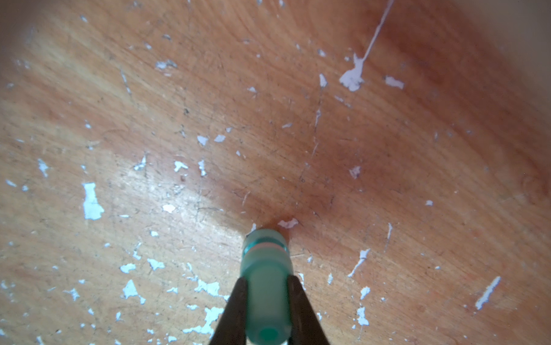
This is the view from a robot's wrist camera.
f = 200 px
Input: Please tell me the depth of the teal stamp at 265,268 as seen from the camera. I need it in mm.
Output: 91 mm
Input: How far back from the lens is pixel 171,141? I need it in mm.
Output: 95 mm
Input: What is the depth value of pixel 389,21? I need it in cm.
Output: 9.1 cm
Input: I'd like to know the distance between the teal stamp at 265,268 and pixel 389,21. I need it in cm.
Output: 11.5 cm
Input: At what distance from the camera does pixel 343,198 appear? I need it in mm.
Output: 115 mm
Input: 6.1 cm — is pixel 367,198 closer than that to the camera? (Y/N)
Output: N
